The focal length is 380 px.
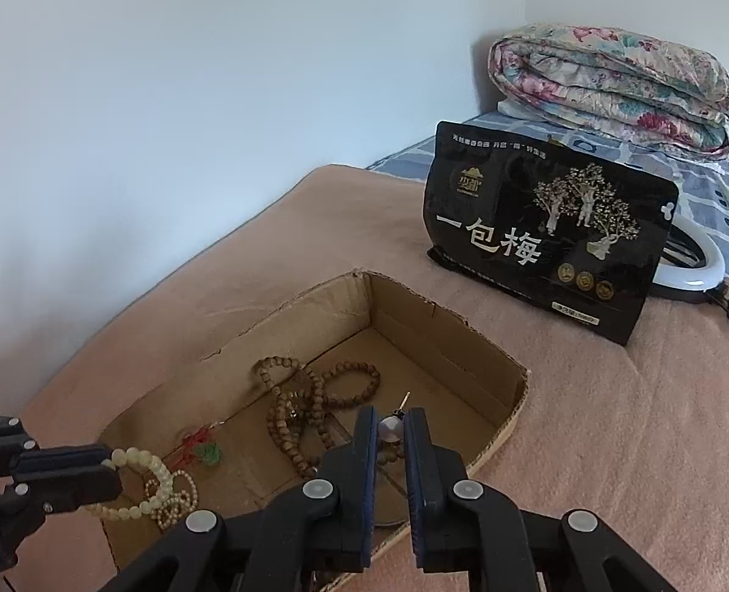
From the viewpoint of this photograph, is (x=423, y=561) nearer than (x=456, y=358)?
Yes

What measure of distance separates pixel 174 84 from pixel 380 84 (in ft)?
1.39

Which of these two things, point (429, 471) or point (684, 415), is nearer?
point (429, 471)

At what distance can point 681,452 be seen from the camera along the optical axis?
18.6cm

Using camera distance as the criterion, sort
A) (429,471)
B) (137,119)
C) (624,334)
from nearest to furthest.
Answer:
(429,471) → (624,334) → (137,119)

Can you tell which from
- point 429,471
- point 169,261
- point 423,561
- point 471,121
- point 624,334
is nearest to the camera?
point 423,561

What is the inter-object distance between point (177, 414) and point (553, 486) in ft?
0.89

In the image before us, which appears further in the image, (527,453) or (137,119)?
(137,119)

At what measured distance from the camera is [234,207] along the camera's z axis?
532mm

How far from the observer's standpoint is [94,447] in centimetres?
13.0

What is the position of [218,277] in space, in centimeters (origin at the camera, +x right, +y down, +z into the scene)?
(-18.2, -2.5, 44.2)

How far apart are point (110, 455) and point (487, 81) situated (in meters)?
1.23

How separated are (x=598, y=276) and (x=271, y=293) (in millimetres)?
321

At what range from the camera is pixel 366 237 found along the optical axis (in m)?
0.46

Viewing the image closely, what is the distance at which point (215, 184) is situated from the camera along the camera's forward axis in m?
0.49

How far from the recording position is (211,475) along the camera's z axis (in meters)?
0.24

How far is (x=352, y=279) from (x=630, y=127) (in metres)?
0.94

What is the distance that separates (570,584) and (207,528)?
75 millimetres

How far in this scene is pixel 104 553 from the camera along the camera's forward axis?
0.19 meters

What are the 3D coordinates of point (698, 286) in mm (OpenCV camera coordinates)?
(355, -17, 283)

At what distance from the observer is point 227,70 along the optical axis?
433 millimetres

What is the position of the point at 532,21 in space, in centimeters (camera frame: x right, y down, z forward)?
(62.3, -107.4, 104.7)

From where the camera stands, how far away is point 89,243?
37.3 centimetres
